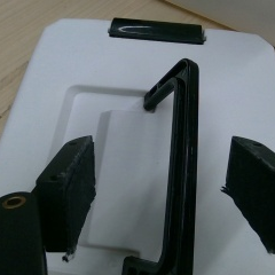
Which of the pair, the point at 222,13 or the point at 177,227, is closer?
the point at 177,227

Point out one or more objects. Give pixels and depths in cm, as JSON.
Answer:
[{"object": "black latch", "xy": [157, 30], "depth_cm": 18.1}]

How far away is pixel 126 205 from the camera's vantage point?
13.7 centimetres

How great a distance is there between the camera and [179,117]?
11.2 centimetres

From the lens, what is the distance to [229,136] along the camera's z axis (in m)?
0.153

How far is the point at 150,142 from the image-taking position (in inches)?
5.93

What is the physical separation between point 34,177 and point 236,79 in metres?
0.143

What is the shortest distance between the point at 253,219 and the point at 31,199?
0.231 feet

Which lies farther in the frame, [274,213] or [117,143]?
[117,143]

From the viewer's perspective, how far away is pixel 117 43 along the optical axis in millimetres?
180

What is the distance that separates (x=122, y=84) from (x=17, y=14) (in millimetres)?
145

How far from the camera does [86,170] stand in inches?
3.49

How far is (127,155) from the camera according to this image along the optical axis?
14.8 centimetres

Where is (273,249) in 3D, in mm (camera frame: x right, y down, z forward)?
(41, 34, 74)

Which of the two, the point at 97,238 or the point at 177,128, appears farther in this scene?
the point at 97,238

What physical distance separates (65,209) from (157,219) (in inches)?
2.91

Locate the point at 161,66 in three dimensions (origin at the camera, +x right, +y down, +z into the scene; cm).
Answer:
(1.6, -4.9, 17.2)

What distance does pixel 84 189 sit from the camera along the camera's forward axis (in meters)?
0.086
